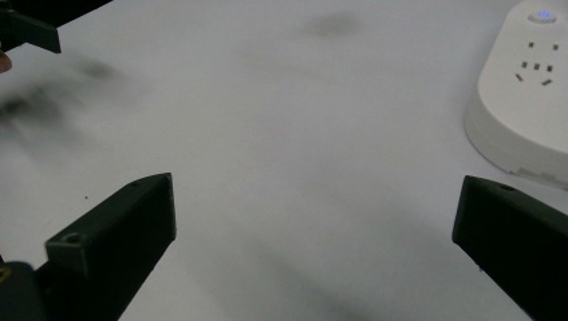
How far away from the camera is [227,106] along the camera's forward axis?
26.4 centimetres

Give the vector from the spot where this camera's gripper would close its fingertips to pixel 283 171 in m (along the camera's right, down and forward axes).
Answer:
(-0.009, 0.002, 0.094)

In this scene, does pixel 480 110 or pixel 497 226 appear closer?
pixel 497 226

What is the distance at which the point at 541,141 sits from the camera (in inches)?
5.90

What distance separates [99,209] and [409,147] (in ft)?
0.61

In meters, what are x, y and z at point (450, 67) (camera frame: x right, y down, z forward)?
(0.141, -0.078, 0.244)

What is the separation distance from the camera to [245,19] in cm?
37.0

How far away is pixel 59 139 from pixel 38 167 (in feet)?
0.11

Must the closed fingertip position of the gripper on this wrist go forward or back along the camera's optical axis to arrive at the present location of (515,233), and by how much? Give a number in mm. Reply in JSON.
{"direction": "back", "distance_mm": 41}

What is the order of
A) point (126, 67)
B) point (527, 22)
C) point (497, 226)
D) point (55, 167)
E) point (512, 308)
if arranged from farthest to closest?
point (126, 67)
point (55, 167)
point (527, 22)
point (512, 308)
point (497, 226)

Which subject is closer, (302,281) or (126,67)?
(302,281)

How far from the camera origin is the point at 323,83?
261 mm

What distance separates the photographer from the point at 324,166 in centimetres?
20.3

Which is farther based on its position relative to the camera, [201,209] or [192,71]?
[192,71]

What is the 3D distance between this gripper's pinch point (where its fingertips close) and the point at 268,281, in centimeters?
7.9

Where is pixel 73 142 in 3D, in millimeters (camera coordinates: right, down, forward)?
(-198, -17, 272)

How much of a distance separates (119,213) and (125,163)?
0.647 feet

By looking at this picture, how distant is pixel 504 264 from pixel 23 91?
47.5 centimetres

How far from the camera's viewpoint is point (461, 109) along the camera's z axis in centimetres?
21.3

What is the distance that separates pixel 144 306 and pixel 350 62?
25.1 centimetres

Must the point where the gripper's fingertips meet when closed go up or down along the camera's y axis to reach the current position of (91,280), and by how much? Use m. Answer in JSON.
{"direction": "down", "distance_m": 0.018}

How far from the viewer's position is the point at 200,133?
9.77 inches

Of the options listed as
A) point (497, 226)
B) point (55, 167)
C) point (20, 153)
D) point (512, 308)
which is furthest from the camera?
point (20, 153)

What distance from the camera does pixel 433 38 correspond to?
10.79 inches

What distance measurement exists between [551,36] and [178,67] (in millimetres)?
324

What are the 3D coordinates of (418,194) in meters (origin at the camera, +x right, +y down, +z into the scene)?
(0.082, 0.021, 0.177)

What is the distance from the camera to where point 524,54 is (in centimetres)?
19.0
